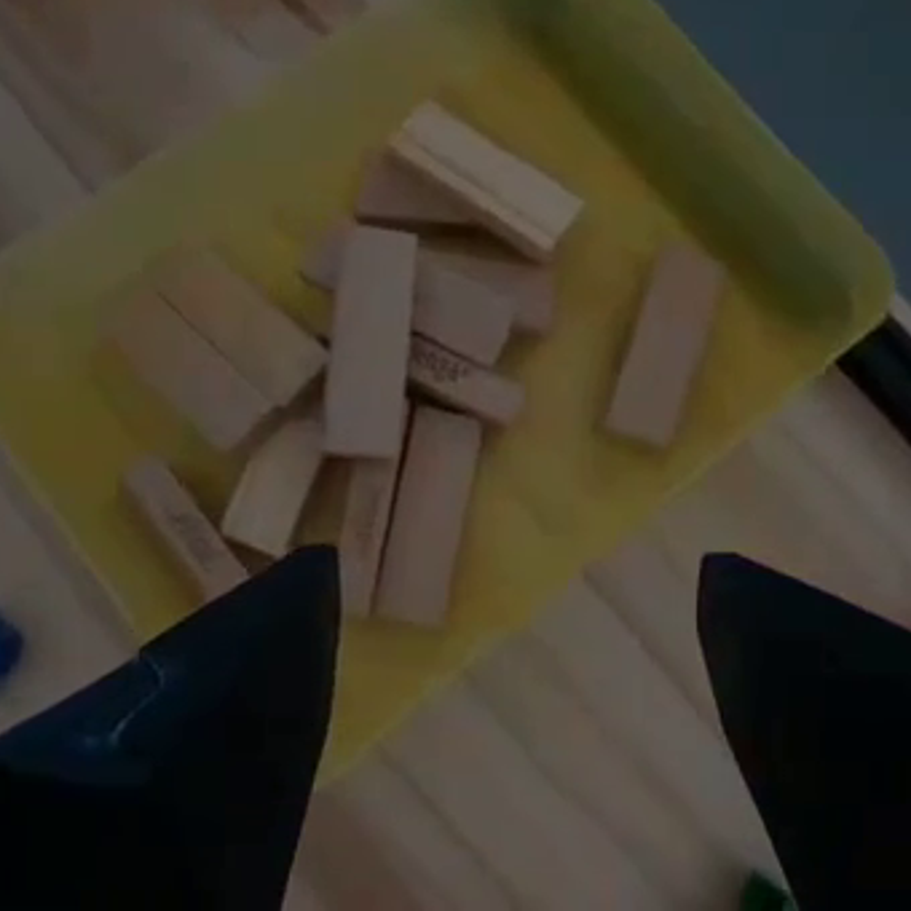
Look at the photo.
To bring the pale wooden block at (376,266) over to the tan wooden block at (282,470), does the robot need to move it down or up in the image?
down
Do you think the pale wooden block at (376,266) is too wide for the gripper fingers if they open to 10 mm? Yes or no?
Yes
Is a finger opening of 12 mm wide enough for the tan wooden block at (282,470)? Yes or no?
No
Does the tan wooden block at (282,470) have to move left or right to be centred horizontally in the picture?
right
